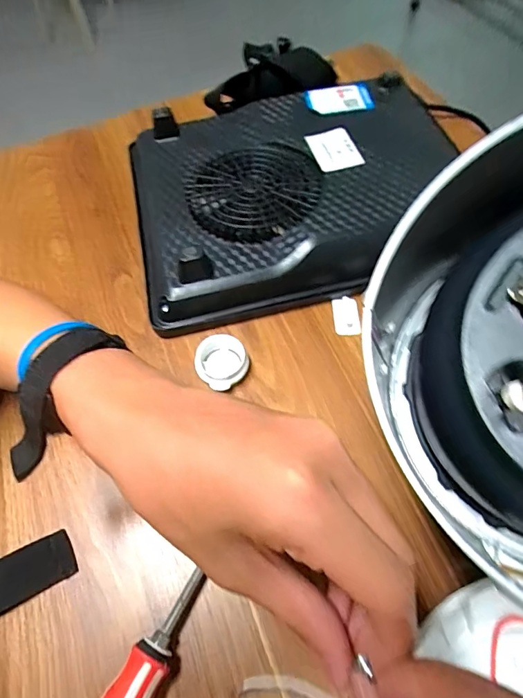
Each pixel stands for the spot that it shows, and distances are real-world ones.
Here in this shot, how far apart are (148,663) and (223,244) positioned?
306 millimetres

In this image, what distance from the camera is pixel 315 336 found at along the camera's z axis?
1.225 feet

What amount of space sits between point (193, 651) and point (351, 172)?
1.313 feet

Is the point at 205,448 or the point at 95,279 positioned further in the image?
the point at 95,279

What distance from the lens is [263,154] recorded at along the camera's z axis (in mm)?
433

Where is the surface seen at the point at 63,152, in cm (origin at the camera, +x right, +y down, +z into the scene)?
(-24.2, -24.0, 53.5)

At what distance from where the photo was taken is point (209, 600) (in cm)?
28.3

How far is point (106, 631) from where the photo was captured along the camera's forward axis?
27.9cm

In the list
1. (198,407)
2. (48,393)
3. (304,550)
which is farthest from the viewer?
(48,393)

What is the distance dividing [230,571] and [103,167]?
18.75 inches

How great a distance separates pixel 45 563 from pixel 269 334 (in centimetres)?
23.8

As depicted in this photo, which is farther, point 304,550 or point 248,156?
point 248,156

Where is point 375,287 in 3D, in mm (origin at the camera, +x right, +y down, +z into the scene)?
(48, -26, 184)

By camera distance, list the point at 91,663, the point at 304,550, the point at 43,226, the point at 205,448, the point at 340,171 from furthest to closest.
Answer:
the point at 43,226
the point at 340,171
the point at 91,663
the point at 205,448
the point at 304,550

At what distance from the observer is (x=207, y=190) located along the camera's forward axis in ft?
1.358

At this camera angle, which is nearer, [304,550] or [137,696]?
[304,550]

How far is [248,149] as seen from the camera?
0.440 metres

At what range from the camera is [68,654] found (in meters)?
0.273

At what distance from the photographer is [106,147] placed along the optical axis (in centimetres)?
52.3

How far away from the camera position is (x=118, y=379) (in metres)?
0.211

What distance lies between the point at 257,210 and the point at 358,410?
0.197 meters

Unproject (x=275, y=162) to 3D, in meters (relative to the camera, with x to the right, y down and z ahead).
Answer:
(0.014, -0.181, 0.424)

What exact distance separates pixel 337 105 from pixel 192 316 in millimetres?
285
